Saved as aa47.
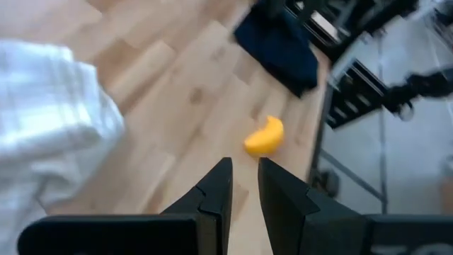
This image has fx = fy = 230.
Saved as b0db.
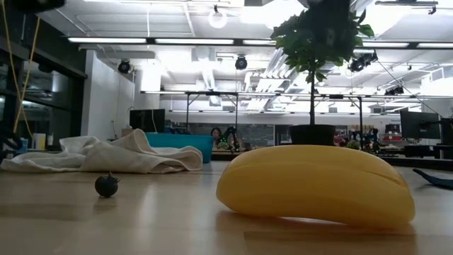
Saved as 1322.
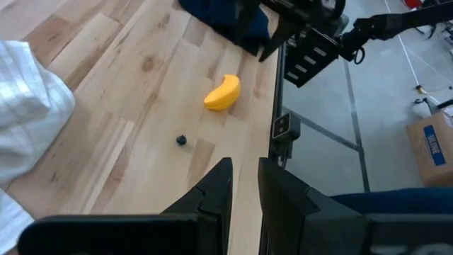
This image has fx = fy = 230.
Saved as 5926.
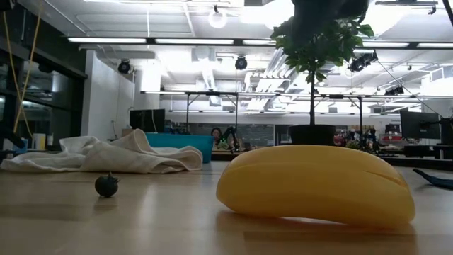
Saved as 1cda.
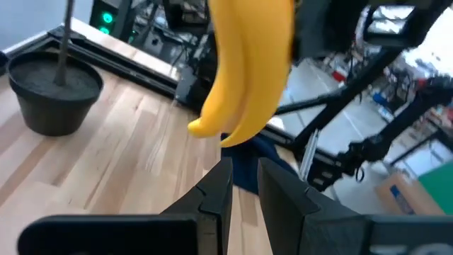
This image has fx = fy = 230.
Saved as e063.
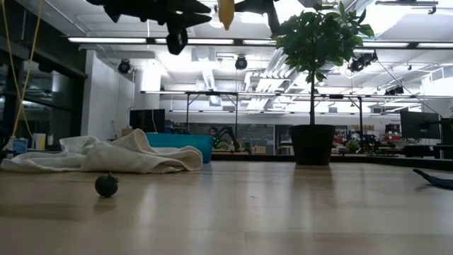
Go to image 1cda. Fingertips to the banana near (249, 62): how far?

50 mm, roughly.

